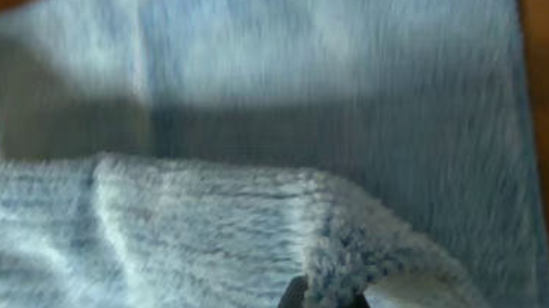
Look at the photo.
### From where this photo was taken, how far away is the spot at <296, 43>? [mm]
180 mm

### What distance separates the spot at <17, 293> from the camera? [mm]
201 mm

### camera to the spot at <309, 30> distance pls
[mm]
177 mm

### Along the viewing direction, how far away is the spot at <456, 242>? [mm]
144 mm

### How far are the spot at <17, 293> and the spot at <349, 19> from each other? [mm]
168 mm

